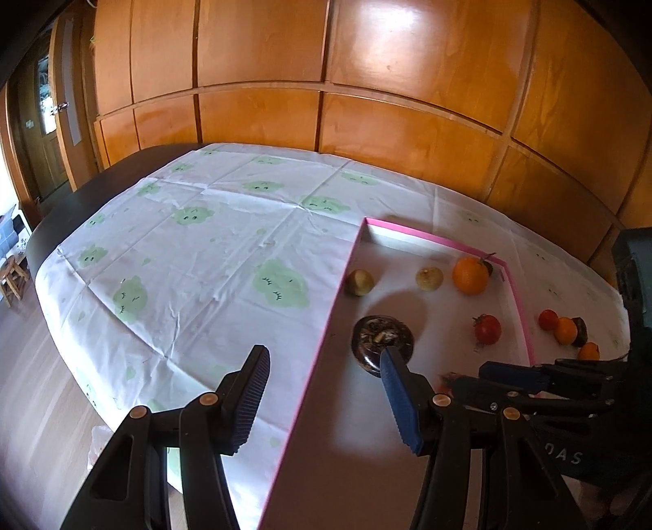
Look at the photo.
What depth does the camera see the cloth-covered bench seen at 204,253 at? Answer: 258 mm
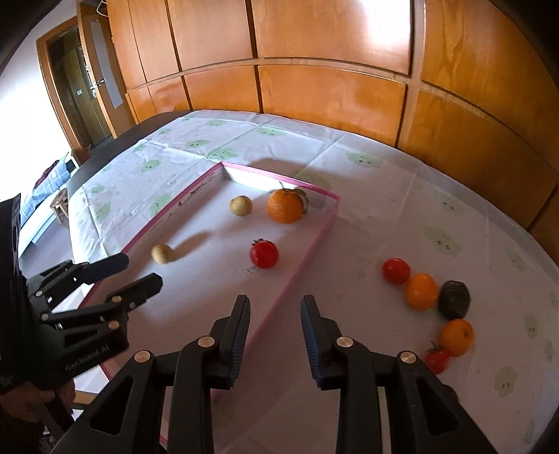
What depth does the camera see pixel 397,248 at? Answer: 228 mm
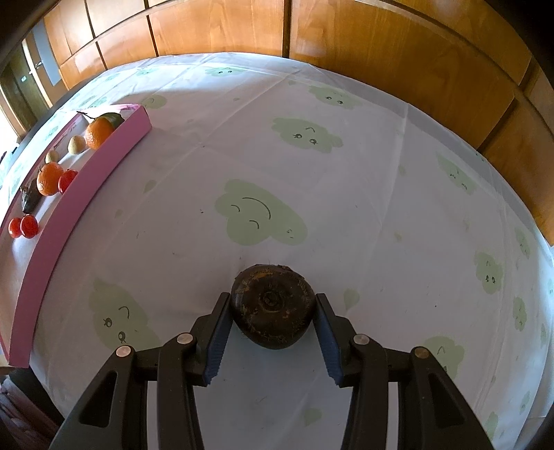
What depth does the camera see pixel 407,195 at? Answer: 158 mm
